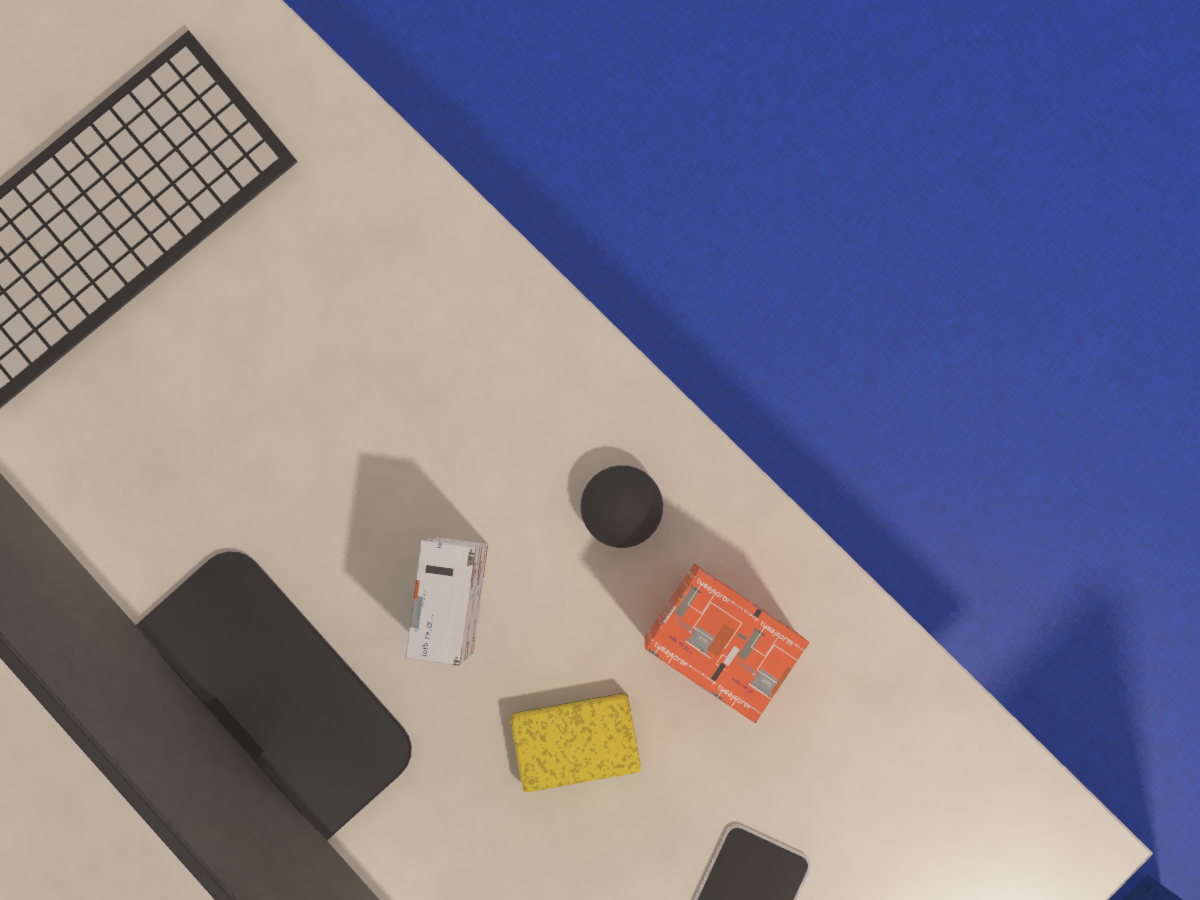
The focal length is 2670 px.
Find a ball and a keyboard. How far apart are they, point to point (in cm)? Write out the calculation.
Ball: at (621, 506), depth ≈ 198.3 cm
Keyboard: at (123, 203), depth ≈ 204.2 cm
Gap across the image ≈ 44.4 cm
Depth gap = 204.2 - 198.3 = 5.9 cm
Total distance = sqrt(gap across the image^2 + depth gap^2) = sqrt(44.4^2 + 5.9^2) = 44.8 cm
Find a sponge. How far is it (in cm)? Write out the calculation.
Pixel: (575, 742)
Edges: (516, 753), (634, 732)
Apparent span = sqrt((634 - 516)^2 + (753 - 732)^2) = 120 px
Real span ≈ 9.0 cm
Distance from the camera = focal length * real span / apparent span = 2670 * 9.0 / 120 = 200.2 cm
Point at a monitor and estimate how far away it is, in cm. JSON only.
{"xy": [190, 742], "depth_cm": 177.6}
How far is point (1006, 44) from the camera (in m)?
2.727
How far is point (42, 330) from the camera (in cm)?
203.7
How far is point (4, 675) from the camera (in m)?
2.049
